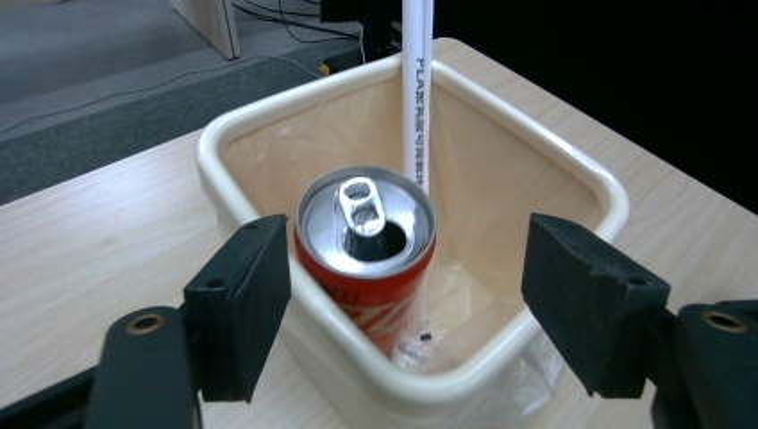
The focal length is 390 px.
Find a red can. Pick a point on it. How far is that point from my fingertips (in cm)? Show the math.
Where the fingertips would meet: at (412, 240), depth ≈ 11.4 cm
Red can: at (367, 220), depth ≈ 15.1 cm
Forward = object depth - fingertip depth = 15.1 - 11.4 = 3.7 cm
Right of the fingertips ≈ -1.4 cm
Down from the fingertips ≈ -0.5 cm
Distance = √(forward² + right² + down²) = √(3.7² + (-1.4)² + (-0.5)²) = 4.0 cm
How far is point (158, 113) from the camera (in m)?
1.345
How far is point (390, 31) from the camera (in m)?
1.477
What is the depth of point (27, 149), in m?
1.186
